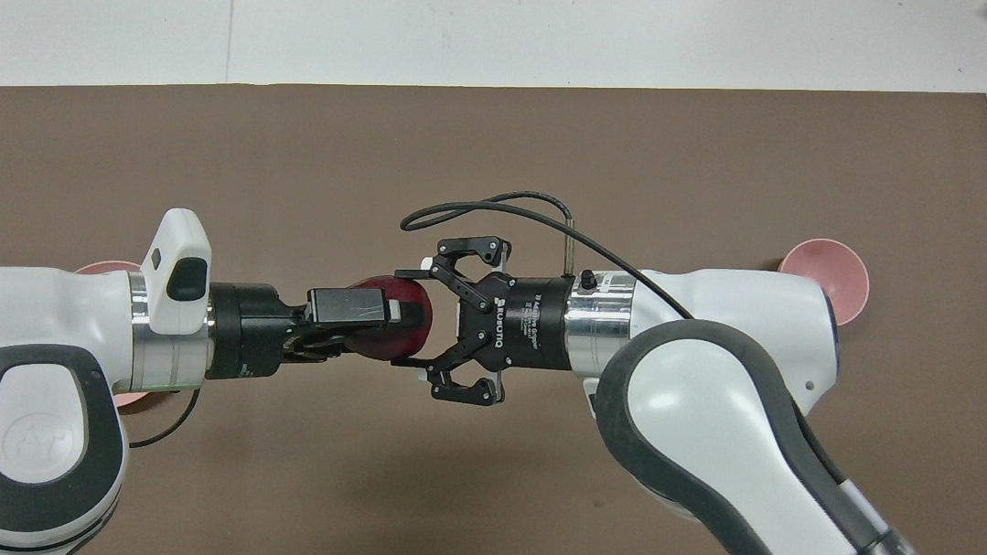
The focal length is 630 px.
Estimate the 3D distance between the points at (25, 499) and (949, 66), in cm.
122.3
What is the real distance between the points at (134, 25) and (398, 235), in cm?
52.1
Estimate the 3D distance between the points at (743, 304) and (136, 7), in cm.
100.1
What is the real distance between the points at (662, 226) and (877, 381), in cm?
37.2
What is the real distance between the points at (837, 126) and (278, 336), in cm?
86.8
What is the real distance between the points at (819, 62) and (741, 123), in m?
0.158
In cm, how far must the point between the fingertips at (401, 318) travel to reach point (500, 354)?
11.0
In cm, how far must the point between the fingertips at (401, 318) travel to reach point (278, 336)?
12.6
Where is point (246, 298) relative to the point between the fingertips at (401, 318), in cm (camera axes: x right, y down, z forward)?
-10.3, -1.4, -10.2
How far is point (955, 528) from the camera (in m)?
0.850
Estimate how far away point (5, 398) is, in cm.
36.0
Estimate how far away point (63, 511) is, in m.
0.366
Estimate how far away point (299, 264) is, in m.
0.891
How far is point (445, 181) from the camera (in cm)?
91.1
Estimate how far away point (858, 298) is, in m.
0.853
